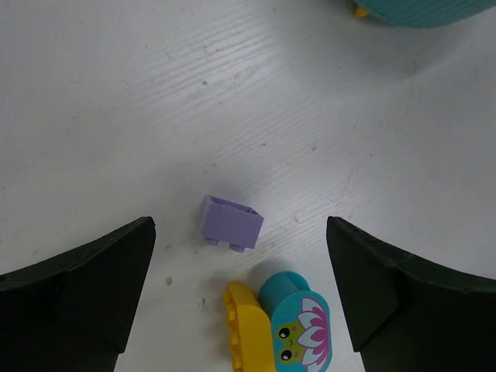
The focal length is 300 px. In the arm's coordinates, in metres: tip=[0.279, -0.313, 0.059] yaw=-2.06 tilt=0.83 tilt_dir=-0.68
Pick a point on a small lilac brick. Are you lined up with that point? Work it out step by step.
Small lilac brick: pixel (229, 222)
Going straight down, the gripper lands at: (233, 217)
Error right in the picture ≈ -0.002 m
Error up in the picture ≈ -0.002 m
Picture right, in the arm's axes = (cos(yaw), sin(yaw)) = (cos(-2.06), sin(-2.06)) = (-0.470, -0.883)
Picture up, in the arm's axes = (-sin(yaw), cos(yaw)) = (0.883, -0.470)
Move = error right × picture right + error up × picture up = -0.002 × (-0.470, -0.883) + (-0.002) × (0.883, -0.470) = (-0.001, 0.003) m
New position = tip + move = (0.279, -0.313) + (-0.001, 0.003) = (0.278, -0.310) m
Distance to move = √((-0.001)² + 0.003²) = 0.003 m
Lined up (within 0.02 m)? 0.003 < 0.02, so yes
